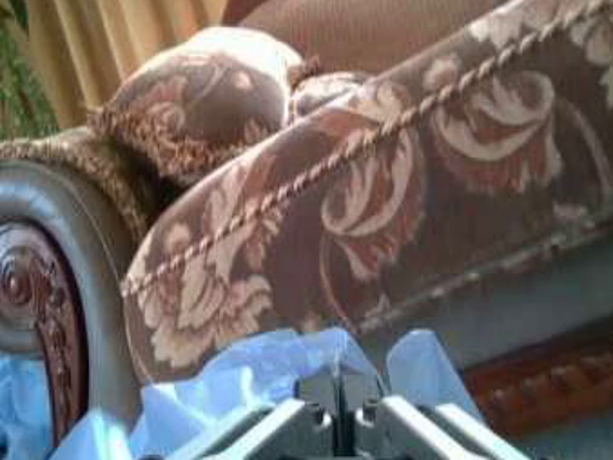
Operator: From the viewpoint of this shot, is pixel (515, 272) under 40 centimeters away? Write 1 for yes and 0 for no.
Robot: 0
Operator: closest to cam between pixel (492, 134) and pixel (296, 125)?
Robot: pixel (492, 134)
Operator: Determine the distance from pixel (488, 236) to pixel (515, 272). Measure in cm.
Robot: 4.5
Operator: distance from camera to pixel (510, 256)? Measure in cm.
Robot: 66.9
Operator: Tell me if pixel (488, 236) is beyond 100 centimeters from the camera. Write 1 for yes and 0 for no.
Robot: 0
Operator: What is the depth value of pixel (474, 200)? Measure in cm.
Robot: 67.1
